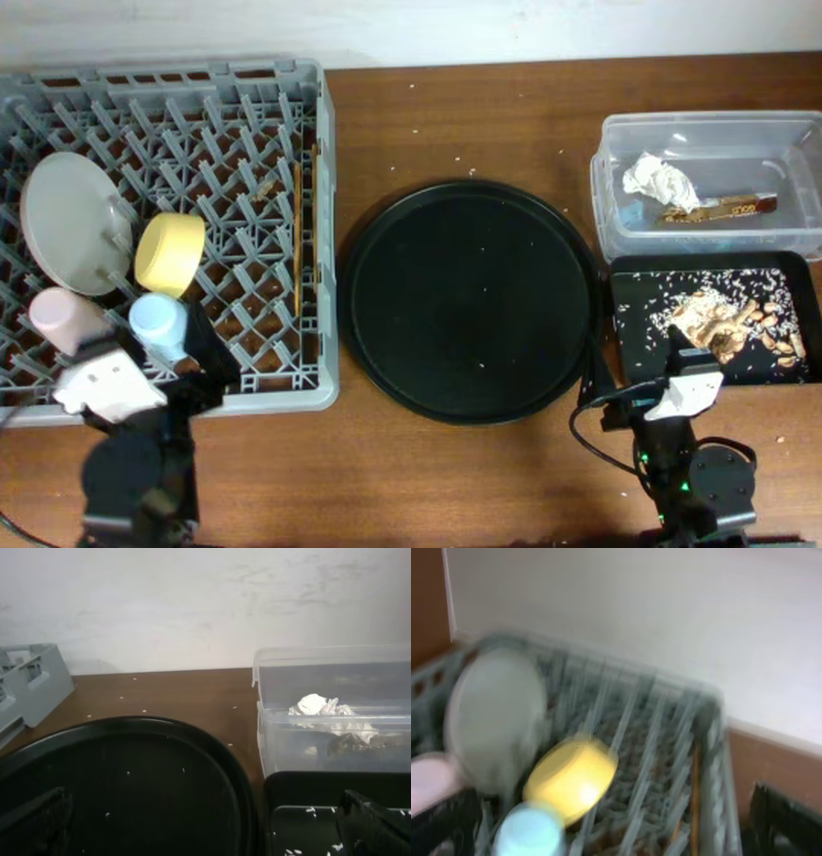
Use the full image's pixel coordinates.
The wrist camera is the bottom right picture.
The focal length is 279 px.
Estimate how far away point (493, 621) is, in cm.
67.0
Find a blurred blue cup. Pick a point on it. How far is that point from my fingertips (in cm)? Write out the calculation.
Where the fingertips would meet: pixel (615, 801), depth ~ 9.5 cm
Blurred blue cup: pixel (528, 830), depth ~ 25.1 cm
Ahead = object depth - fingertip depth = 25.1 - 9.5 = 15.6 cm
Right of the fingertips ~ -8.1 cm
Down from the fingertips ~ 8.2 cm
Straight-line distance = sqrt(ahead**2 + right**2 + down**2) = sqrt(15.6**2 + (-8.1)**2 + 8.2**2) = 19.4 cm
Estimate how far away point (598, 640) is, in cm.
63.1
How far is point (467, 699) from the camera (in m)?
0.316
